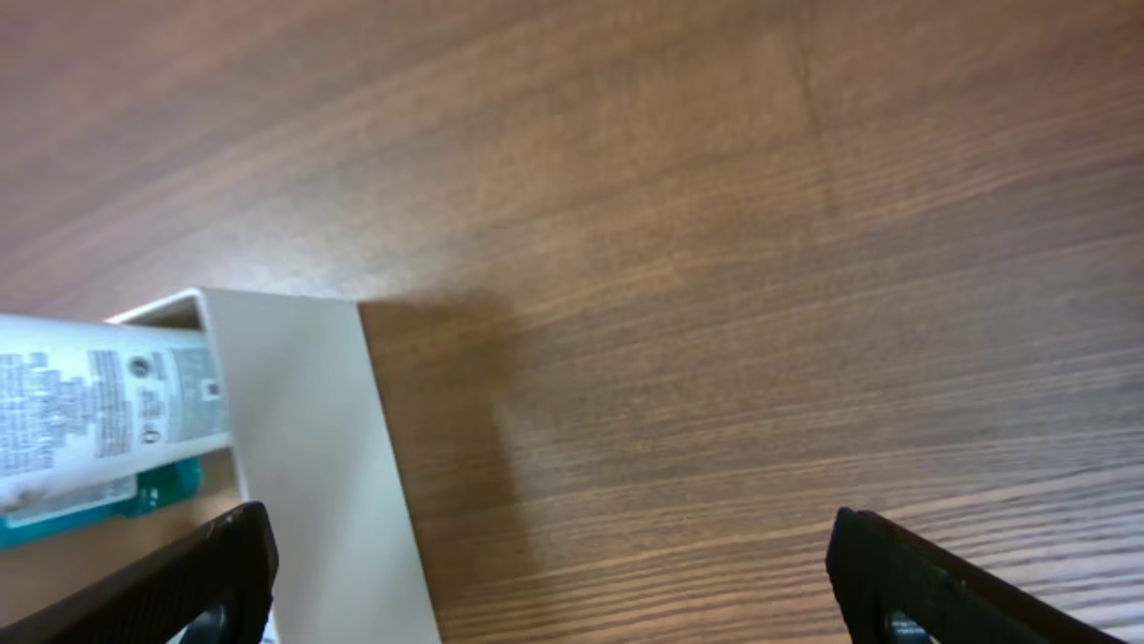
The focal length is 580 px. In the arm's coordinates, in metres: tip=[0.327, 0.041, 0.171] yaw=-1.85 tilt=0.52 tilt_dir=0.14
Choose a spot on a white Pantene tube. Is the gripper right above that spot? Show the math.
White Pantene tube: pixel (113, 410)
Spot straight below the gripper: (655, 411)
Offset right in the picture ≈ -0.175 m
Offset up in the picture ≈ 0.006 m
Picture right, in the arm's axes = (cos(yaw), sin(yaw)) = (cos(-1.85), sin(-1.85)) = (-0.276, -0.961)
Picture up, in the arm's axes = (-sin(yaw), cos(yaw)) = (0.961, -0.276)
Move = offset right · picture right + offset up · picture up = -0.175 · (-0.276, -0.961) + 0.006 · (0.961, -0.276) = (0.054, 0.167) m
New position = tip + move = (0.327, 0.041) + (0.054, 0.167) = (0.381, 0.208) m
Distance to move = √(0.054² + 0.167²) = 0.176 m
Lined up (within 0.02 m)? 0.176 ≥ 0.02, so no
